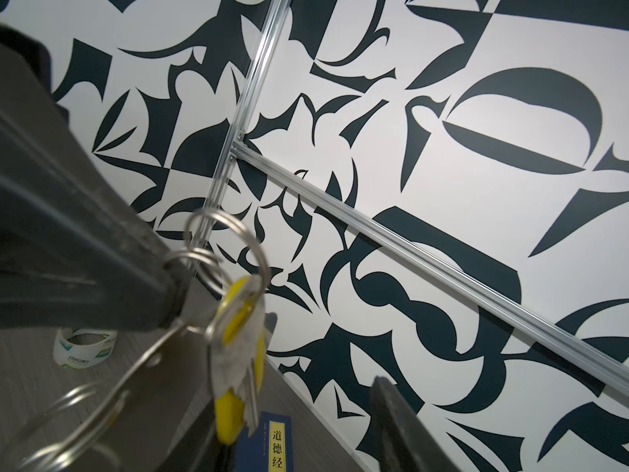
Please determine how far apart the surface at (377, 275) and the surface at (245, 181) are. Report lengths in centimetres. 45.1
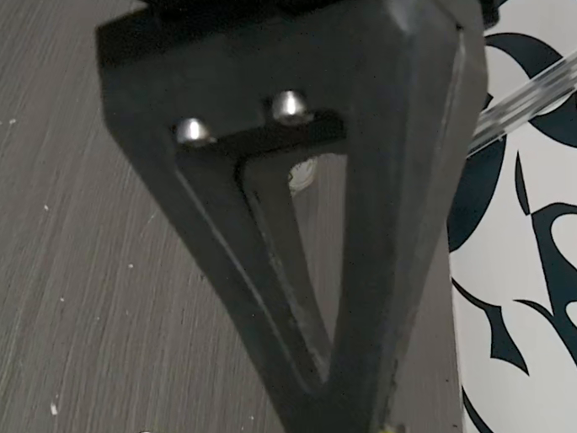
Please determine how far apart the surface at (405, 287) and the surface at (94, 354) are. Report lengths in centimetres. 39.3
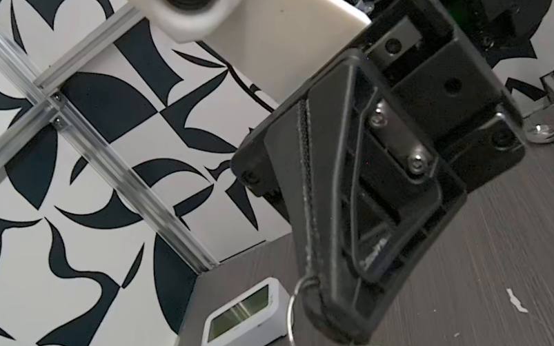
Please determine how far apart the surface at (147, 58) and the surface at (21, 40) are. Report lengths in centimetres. 22.0
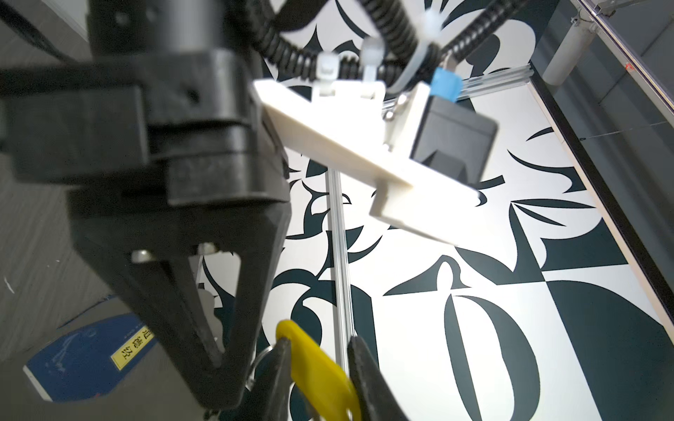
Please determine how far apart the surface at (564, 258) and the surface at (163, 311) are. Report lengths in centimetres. 65.5
